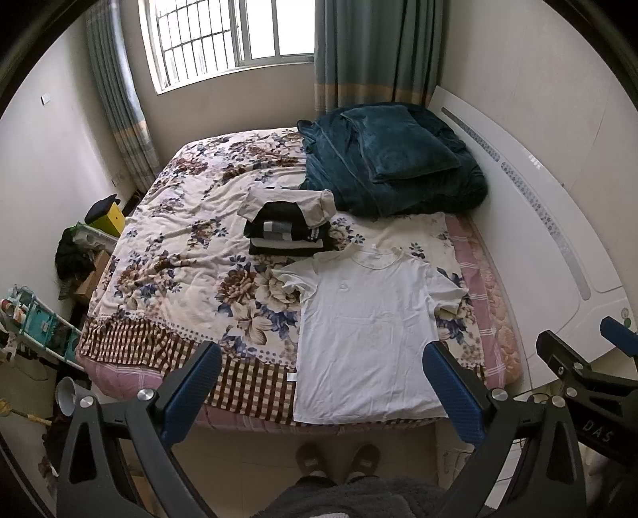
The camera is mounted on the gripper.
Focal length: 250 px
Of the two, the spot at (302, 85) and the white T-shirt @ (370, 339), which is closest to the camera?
The white T-shirt @ (370, 339)
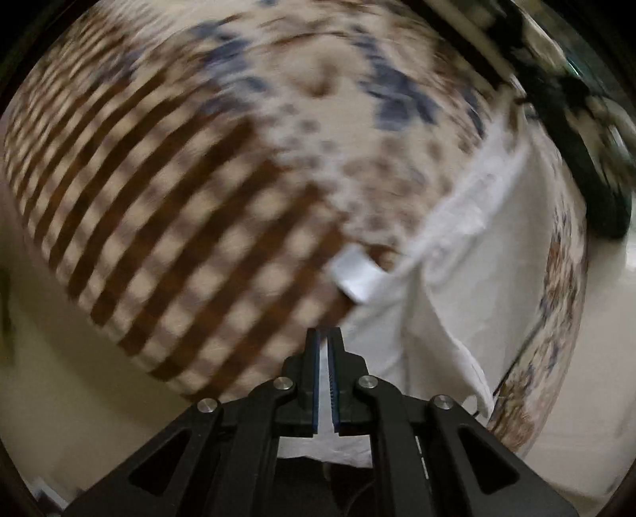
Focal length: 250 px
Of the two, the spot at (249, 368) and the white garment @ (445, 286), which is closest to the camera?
The spot at (249, 368)
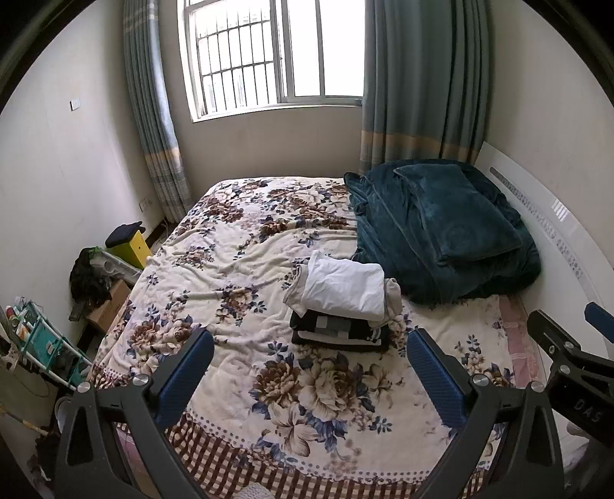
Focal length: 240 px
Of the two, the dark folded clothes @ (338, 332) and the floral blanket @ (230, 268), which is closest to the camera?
The dark folded clothes
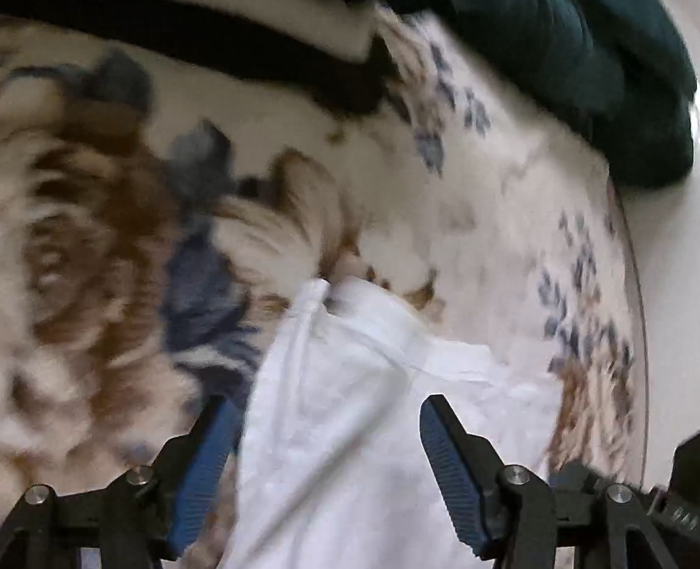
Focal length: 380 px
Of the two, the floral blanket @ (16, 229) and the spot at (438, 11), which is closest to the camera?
The floral blanket @ (16, 229)
